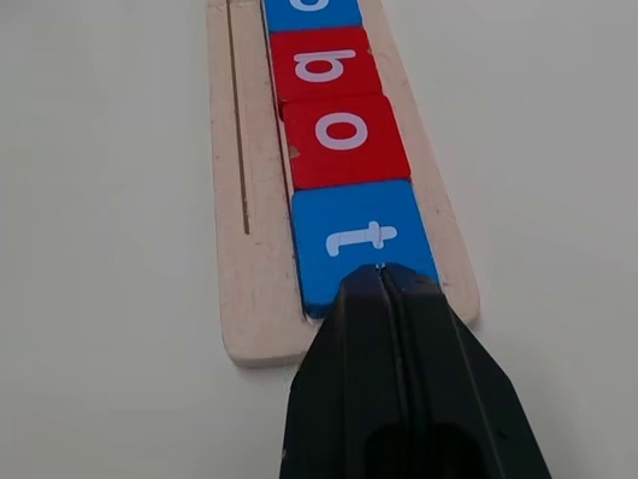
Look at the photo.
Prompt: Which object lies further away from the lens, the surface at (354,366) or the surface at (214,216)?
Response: The surface at (214,216)

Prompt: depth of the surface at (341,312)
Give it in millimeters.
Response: ~74 mm

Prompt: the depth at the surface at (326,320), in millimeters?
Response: ~80 mm

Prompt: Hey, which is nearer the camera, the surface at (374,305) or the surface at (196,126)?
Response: The surface at (374,305)

